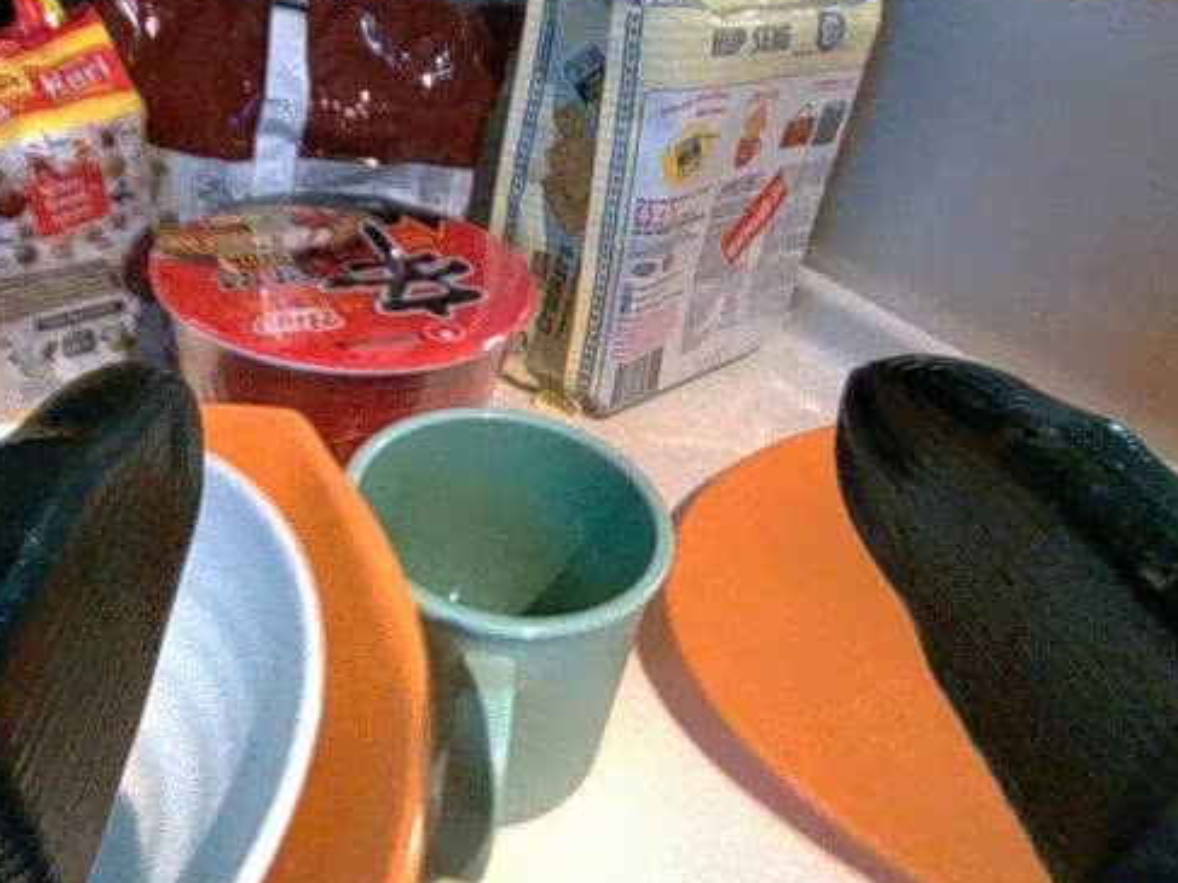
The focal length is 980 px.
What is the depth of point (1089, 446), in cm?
7.2
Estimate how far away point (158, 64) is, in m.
0.375
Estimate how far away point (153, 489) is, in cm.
8.6
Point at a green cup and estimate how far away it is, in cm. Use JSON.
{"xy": [511, 552], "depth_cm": 29.7}
